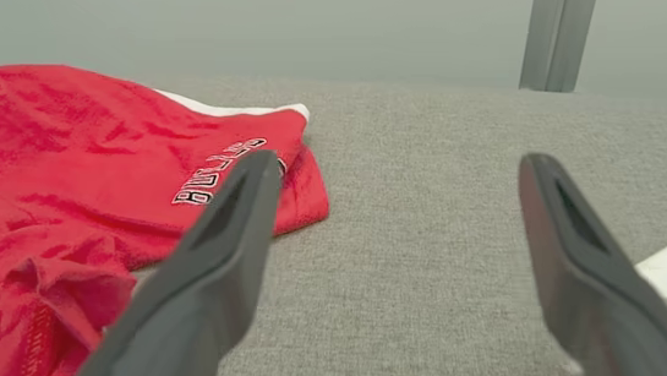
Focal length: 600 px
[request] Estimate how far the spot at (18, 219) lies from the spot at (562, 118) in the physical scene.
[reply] 34.7 cm
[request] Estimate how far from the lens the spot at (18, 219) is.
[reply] 27.7 cm
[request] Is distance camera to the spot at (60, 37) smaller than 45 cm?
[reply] no
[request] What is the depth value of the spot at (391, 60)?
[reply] 77.6 cm
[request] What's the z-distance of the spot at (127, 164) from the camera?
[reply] 35.8 cm
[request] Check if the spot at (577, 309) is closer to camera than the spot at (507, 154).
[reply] yes
